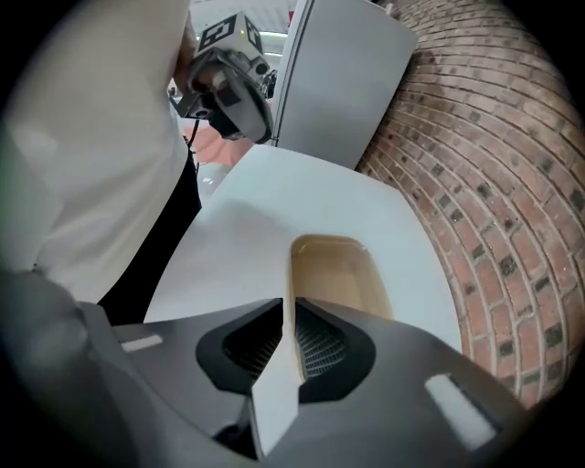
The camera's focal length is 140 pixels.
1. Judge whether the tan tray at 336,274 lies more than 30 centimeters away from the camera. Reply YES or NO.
NO
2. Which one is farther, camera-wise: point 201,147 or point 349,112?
Point 201,147
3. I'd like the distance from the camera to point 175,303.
12.2 centimeters
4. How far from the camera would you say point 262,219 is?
23.1 centimeters
